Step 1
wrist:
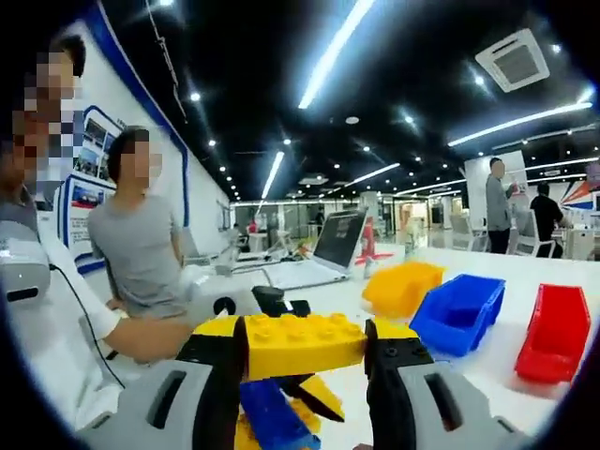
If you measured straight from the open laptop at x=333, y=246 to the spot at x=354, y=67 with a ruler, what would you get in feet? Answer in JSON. {"result_ft": 7.5}
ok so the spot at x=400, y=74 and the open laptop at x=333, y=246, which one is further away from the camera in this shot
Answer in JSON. {"result": "spot at x=400, y=74"}
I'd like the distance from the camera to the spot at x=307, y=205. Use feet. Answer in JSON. {"result_ft": 18.8}
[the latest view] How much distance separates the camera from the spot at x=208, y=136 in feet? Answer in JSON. {"result_ft": 10.5}
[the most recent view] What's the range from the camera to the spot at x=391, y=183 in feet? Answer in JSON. {"result_ft": 16.7}
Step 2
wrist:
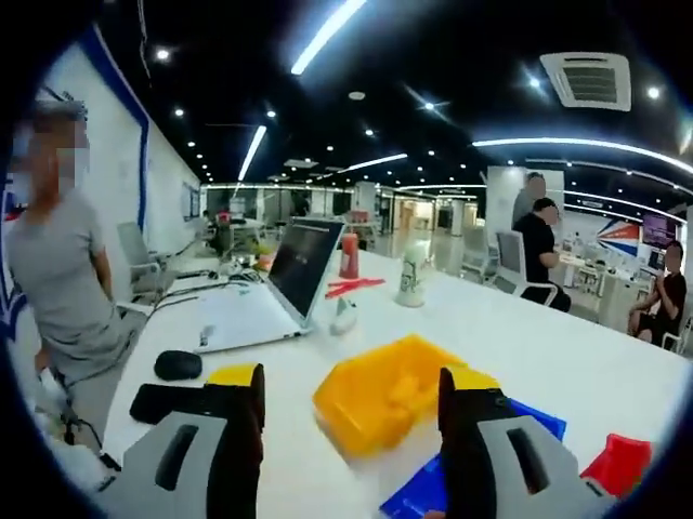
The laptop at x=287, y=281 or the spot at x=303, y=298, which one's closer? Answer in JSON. {"result": "spot at x=303, y=298"}
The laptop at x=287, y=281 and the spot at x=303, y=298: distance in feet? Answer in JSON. {"result_ft": 0.4}
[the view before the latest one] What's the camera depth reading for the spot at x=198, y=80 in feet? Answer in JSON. {"result_ft": 5.7}
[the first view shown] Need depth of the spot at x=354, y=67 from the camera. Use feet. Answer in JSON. {"result_ft": 5.8}
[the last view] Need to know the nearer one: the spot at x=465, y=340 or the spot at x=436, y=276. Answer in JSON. {"result": "spot at x=465, y=340"}
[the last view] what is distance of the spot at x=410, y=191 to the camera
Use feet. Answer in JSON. {"result_ft": 16.5}
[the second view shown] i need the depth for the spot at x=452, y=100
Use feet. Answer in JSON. {"result_ft": 7.4}
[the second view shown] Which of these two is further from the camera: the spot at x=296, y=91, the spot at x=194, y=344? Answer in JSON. {"result": "spot at x=296, y=91"}
